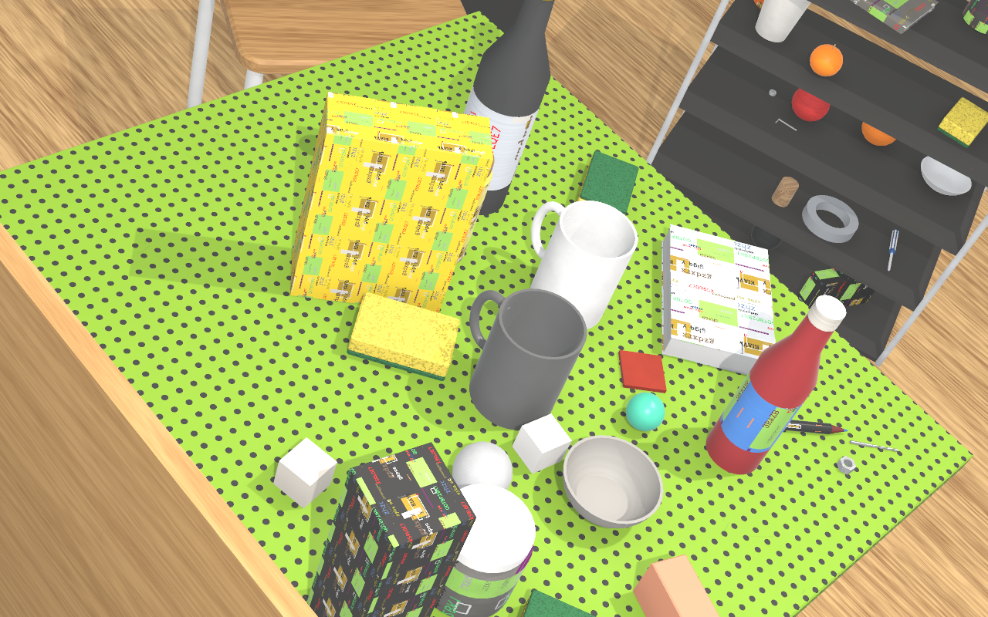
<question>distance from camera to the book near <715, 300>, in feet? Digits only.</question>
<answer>4.8</answer>
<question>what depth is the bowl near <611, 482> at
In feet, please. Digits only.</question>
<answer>4.3</answer>
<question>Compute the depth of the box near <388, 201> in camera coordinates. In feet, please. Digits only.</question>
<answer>4.1</answer>
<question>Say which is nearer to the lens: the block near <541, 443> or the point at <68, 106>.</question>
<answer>block near <541, 443></answer>
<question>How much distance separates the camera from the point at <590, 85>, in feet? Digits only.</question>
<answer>10.3</answer>
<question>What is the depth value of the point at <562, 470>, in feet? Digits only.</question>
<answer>4.3</answer>
